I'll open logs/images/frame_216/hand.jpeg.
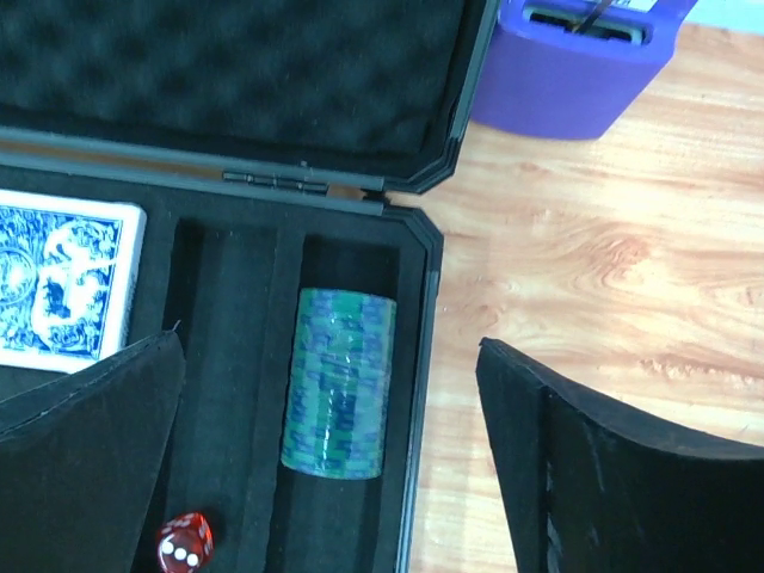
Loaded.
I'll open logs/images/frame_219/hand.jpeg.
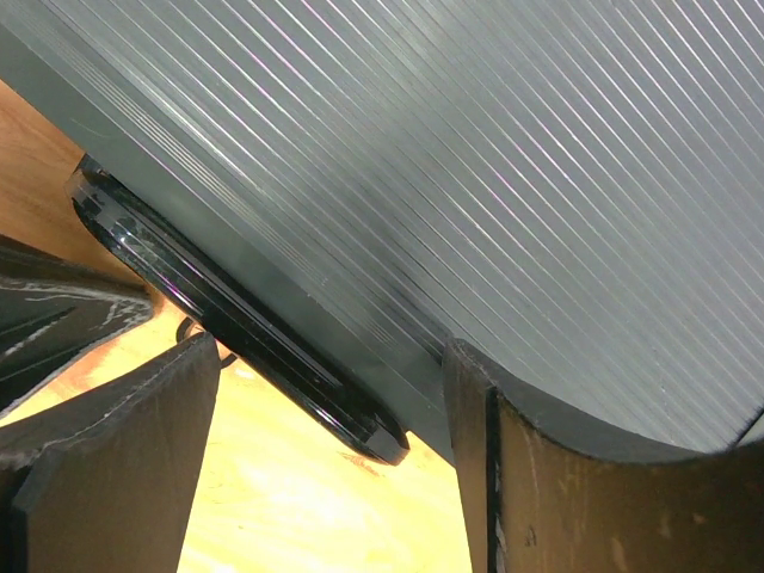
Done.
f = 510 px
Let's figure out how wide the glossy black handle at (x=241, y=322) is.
0.6 inches
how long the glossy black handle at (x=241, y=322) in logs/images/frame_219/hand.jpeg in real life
5.0 inches
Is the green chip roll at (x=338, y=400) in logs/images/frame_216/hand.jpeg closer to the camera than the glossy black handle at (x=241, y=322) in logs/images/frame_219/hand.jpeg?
no
